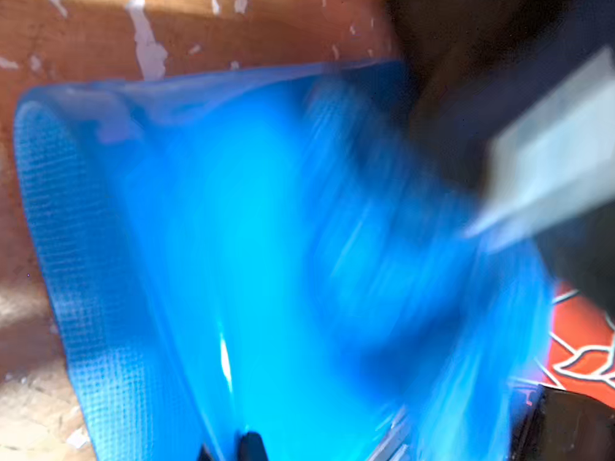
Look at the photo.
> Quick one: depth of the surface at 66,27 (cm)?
8.4 cm or so.
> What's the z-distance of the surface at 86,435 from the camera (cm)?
It's roughly 11.1 cm from the lens.
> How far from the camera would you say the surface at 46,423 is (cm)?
I'd say 10.0 cm.
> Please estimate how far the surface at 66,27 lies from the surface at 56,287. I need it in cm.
About 5.7 cm apart.
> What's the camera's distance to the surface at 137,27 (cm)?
Estimated at 9.8 cm.
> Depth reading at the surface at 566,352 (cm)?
71.3 cm or so.
